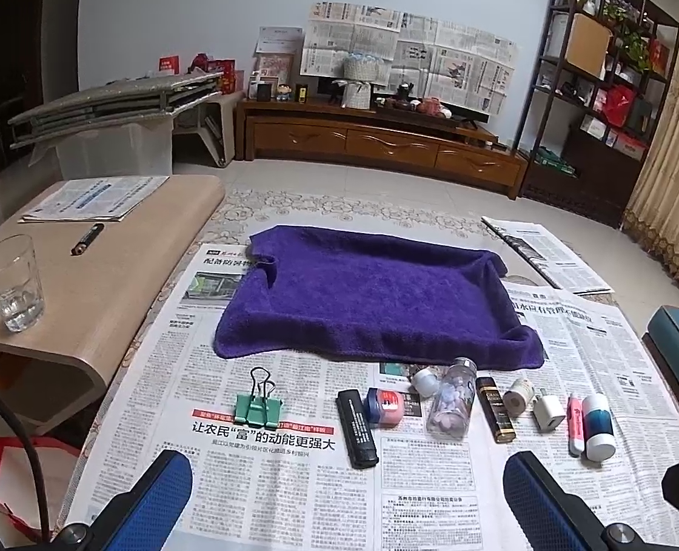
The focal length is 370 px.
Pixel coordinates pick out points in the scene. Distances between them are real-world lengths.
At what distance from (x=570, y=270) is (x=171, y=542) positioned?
2.559 ft

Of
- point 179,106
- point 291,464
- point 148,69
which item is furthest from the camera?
point 148,69

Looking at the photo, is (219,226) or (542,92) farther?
(542,92)

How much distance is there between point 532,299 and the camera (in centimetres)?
54.3

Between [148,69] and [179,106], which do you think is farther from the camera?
[148,69]

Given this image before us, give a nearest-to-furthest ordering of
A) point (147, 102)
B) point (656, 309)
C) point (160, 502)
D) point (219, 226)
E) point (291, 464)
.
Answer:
point (160, 502) < point (291, 464) < point (219, 226) < point (147, 102) < point (656, 309)

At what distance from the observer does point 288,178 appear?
6.643 feet

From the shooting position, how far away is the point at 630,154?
82.21 inches

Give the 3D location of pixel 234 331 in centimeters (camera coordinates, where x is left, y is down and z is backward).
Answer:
(11.1, 5.7, -38.2)

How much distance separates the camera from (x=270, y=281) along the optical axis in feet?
1.553

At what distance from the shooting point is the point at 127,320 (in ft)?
1.236

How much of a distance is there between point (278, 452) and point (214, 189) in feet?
1.721

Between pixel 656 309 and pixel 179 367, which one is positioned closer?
pixel 179 367

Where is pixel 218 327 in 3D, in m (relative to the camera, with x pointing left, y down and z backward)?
(0.132, 0.054, -0.388)

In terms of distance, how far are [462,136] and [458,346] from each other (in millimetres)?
2157

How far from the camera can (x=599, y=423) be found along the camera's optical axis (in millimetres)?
311

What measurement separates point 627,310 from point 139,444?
1982 millimetres

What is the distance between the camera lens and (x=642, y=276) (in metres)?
1.820

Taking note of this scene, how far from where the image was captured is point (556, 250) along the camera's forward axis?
721 mm

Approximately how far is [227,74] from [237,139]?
45.5 centimetres

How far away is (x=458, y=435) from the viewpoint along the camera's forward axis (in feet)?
1.062

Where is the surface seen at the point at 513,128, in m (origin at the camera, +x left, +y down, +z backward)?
(-1.255, -1.153, -2.409)

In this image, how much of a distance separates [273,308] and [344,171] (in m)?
1.892
